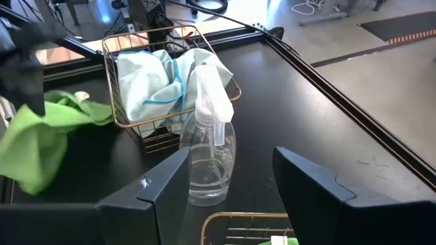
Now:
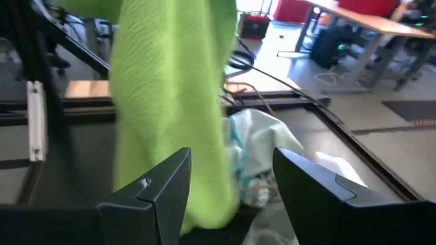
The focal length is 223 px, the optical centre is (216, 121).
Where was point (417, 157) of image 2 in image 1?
[391, 74]
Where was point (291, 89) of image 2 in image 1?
[243, 25]
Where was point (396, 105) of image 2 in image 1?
[374, 26]
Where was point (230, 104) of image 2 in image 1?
[183, 49]
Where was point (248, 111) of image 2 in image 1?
[190, 51]
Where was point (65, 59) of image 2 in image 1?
hidden
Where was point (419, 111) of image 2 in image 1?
[397, 29]
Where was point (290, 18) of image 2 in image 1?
out of view
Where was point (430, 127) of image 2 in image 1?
[406, 43]
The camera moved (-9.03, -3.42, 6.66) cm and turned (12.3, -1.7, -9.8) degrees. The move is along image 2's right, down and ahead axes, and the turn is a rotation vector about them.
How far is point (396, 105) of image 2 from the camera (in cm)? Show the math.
Match in image 1: (374, 26)
Lens distortion: small
With the camera's turn undone = (374, 26) rotated by (-12.3, 1.7, 9.8) degrees = (385, 104)
Disparity in x = 385 - 396 = -11 px
Pixels from centre = 385 - 216 = 169 px
Depth = (focal length · move right - pixels from centre · move ahead) / disparity = (223 · (-9.03) - 169 · 6.66) / (-11) = (-2013.69 - 1125.54) / (-11) = -3139.23 / (-11) = 285.4 cm
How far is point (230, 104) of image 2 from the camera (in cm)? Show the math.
Match in image 1: (183, 49)
Lens distortion: small
With the camera's turn undone = (183, 49) rotated by (-12.3, 1.7, 9.8) degrees = (199, 95)
Disparity in x = 199 - 230 = -31 px
Pixels from centre = 199 - 216 = -17 px
Depth = (focal length · move right - pixels from centre · move ahead) / disparity = (223 · (-9.03) - (-17) · 6.66) / (-31) = (-2013.69 - (-113.22)) / (-31) = -1900.47 / (-31) = 61.3 cm
